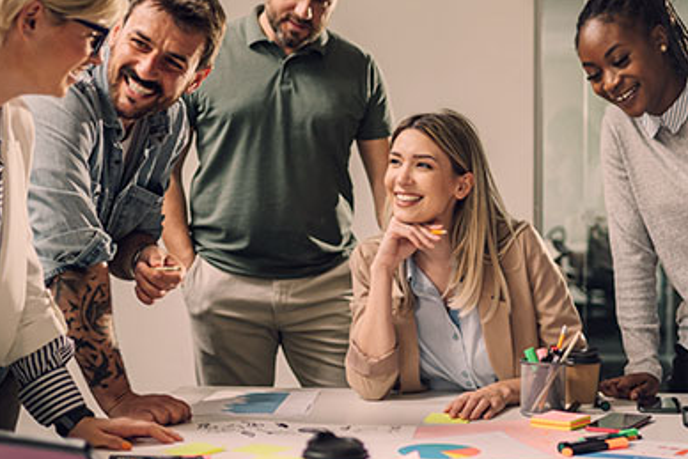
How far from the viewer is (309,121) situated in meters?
2.79

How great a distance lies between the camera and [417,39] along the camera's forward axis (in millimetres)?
3819

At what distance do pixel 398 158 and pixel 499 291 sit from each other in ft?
1.26

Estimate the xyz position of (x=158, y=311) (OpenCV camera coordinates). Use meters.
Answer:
(-0.75, 0.33, 3.99)

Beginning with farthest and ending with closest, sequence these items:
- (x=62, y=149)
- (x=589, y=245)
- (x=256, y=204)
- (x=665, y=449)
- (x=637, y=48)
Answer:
(x=589, y=245) > (x=256, y=204) > (x=637, y=48) > (x=62, y=149) > (x=665, y=449)

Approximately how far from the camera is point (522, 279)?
6.90 ft

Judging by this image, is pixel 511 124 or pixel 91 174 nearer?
pixel 91 174

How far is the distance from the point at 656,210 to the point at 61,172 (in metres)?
1.25

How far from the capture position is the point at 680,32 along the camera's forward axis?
2.19 m

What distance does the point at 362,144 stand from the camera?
115 inches

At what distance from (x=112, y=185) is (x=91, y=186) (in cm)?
10

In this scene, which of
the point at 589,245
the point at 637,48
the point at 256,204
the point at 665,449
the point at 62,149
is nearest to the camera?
the point at 665,449

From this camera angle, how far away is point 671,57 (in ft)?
7.07

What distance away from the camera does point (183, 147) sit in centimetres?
267

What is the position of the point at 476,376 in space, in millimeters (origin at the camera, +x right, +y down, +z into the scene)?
(276, 307, 2036)

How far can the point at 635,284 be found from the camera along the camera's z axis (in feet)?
7.07

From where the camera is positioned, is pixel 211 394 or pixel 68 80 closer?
pixel 68 80

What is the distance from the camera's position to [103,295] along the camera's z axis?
191cm

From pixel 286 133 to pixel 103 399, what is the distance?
1200 millimetres

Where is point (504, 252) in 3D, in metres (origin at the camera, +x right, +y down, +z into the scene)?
(0.35, 0.05, 2.12)

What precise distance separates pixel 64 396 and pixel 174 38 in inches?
30.5

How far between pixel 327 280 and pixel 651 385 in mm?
1143

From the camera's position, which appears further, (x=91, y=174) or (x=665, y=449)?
(x=91, y=174)
